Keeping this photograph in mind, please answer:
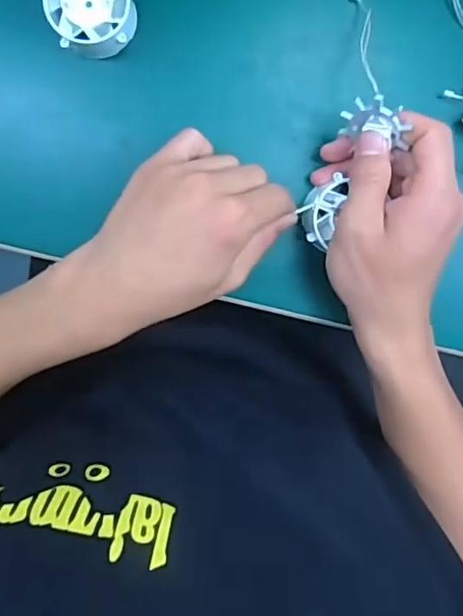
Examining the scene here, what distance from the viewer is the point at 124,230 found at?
0.969 ft

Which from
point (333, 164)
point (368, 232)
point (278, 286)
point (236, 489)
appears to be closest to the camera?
point (236, 489)

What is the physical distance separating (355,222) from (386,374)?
93 mm

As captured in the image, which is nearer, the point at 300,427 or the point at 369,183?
the point at 369,183

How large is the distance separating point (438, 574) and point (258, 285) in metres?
0.185

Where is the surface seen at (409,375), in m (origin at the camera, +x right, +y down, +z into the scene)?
(0.102, 0.036, 0.334)

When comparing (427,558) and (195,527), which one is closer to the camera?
(195,527)

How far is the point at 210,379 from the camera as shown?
389mm

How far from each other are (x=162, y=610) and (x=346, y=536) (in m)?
0.084

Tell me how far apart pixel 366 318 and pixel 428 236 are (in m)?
0.060

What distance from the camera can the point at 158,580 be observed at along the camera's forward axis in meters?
0.227

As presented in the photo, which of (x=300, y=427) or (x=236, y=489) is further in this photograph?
(x=300, y=427)

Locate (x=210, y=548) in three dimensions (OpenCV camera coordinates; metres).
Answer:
(-0.009, 0.092, 0.241)

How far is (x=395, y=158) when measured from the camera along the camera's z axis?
315 mm

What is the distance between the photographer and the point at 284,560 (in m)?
0.241

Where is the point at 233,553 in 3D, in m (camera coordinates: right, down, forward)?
(0.001, 0.093, 0.240)

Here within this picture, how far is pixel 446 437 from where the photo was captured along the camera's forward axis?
0.348 m

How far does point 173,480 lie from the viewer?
27.3cm

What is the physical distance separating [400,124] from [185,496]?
220 millimetres

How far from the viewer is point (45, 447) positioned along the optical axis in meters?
0.292

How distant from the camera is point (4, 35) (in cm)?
40.0

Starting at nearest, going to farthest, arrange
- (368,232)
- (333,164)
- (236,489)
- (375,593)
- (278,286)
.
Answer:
(375,593) < (236,489) < (368,232) < (333,164) < (278,286)

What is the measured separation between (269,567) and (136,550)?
5.2 cm
